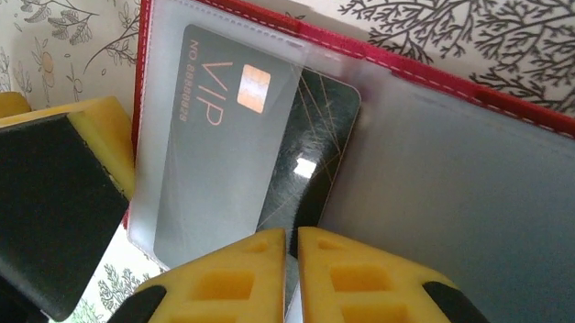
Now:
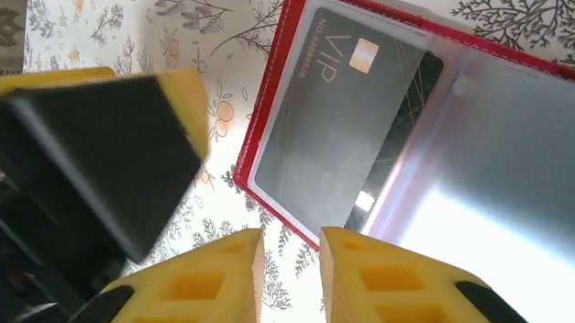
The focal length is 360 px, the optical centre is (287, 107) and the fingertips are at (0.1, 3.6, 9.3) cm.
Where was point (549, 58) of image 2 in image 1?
[466, 72]
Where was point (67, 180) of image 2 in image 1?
out of view
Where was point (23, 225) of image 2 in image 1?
out of view
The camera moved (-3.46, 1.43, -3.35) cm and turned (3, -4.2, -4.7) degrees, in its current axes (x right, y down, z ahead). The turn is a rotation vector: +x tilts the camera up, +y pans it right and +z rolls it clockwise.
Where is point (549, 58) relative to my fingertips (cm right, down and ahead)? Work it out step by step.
In image 1: (466, 72)
Lens distortion: small
Without the rotation = (466, 72) rotated by (-3, 4.2, 4.7) degrees = (501, 106)
Disparity in x = 501 - 549 = -48 px
Pixels from centre = 501 - 287 = 214 px
Depth = (focal length * move right - pixels from centre * move ahead) / disparity = (360 * (-3.46) - 214 * (-3.35)) / (-48) = (-1245.6 - (-716.9)) / (-48) = -528.7 / (-48) = 11.0 cm
Right of the camera = (x - centre x) * depth / focal length = (549 - 287) * 11.0 / 360 = 8.0 cm
Down from the camera = (y - centre y) * depth / focal length = (58 - 107) * 11.0 / 360 = -1.5 cm
From the fingertips = (right, down, depth) - fingertips = (8.0, -1.5, 11.0) - (0.1, 3.6, 9.3) = (7.9, -5.1, 1.7) cm
Would the fingertips close on that exact spot? no
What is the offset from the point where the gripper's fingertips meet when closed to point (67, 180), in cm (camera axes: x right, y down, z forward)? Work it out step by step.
In image 1: out of view, so can't triangulate
Estimated depth: about 9.8 cm
Right of the camera = (x - centre x) * depth / focal length = (67 - 287) * 9.8 / 360 = -6.0 cm
Down from the camera = (y - centre y) * depth / focal length = (180 - 107) * 9.8 / 360 = 2.0 cm
From the fingertips = (right, down, depth) - fingertips = (-6.0, 2.0, 9.8) - (0.1, 3.6, 9.3) = (-6.1, -1.6, 0.5) cm
Would the fingertips close on that exact spot? no
